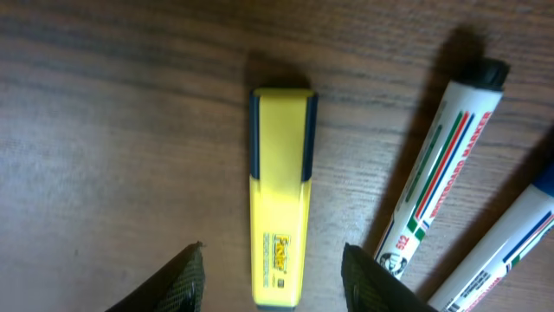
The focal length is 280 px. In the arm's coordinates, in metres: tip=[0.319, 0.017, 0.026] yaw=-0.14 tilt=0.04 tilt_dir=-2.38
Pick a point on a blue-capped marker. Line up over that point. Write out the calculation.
Blue-capped marker: at (522, 226)
Spot straight below the gripper: (275, 213)
Offset right in the picture: about 0.102 m
Offset up in the picture: about -0.003 m
Picture right, in the arm's axes = (cos(yaw), sin(yaw)) = (cos(-0.14), sin(-0.14)) = (0.990, -0.140)
Picture up, in the arm's axes = (-sin(yaw), cos(yaw)) = (0.140, 0.990)
Move = offset right * picture right + offset up * picture up = 0.102 * (0.990, -0.140) + (-0.003) * (0.140, 0.990) = (0.101, -0.017) m
New position = tip + move = (0.319, 0.017) + (0.101, -0.017) = (0.420, 0.000) m
Length of the move = sqrt(0.101^2 + (-0.017)^2) = 0.102 m
Already lined up (within 0.02 m)? 0.102 >= 0.02, so no
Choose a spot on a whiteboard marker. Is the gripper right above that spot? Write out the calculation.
Whiteboard marker: at (472, 95)
Spot straight below the gripper: (275, 213)
Offset right in the picture: about 0.063 m
Offset up in the picture: about 0.051 m
Picture right, in the arm's axes = (cos(yaw), sin(yaw)) = (cos(-0.14), sin(-0.14)) = (0.990, -0.140)
Picture up, in the arm's axes = (-sin(yaw), cos(yaw)) = (0.140, 0.990)
Move = offset right * picture right + offset up * picture up = 0.063 * (0.990, -0.140) + 0.051 * (0.140, 0.990) = (0.070, 0.042) m
New position = tip + move = (0.319, 0.017) + (0.070, 0.042) = (0.389, 0.059) m
Length of the move = sqrt(0.070^2 + 0.042^2) = 0.082 m
Lined up (within 0.02 m)? 0.082 >= 0.02, so no
